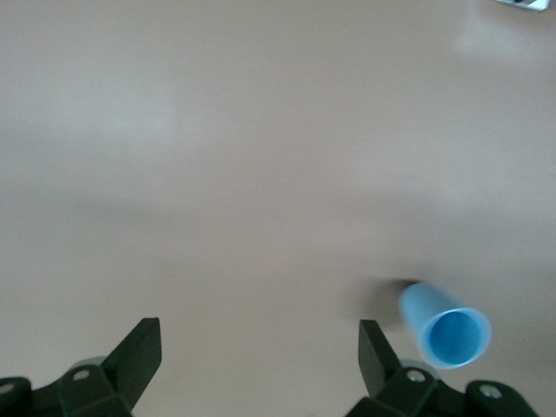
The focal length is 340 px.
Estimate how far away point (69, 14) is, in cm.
43.6
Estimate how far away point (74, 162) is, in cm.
46.5
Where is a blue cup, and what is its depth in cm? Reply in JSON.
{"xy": [450, 332], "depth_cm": 41.8}
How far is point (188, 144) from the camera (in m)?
0.46
